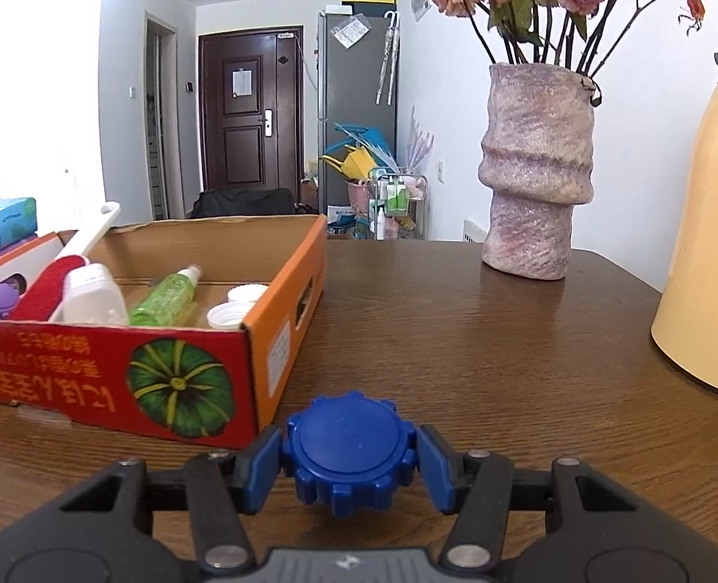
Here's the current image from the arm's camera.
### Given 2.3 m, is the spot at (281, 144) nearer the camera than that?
No.

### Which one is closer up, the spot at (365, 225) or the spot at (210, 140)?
spot at (365, 225)

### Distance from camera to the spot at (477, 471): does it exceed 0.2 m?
No.

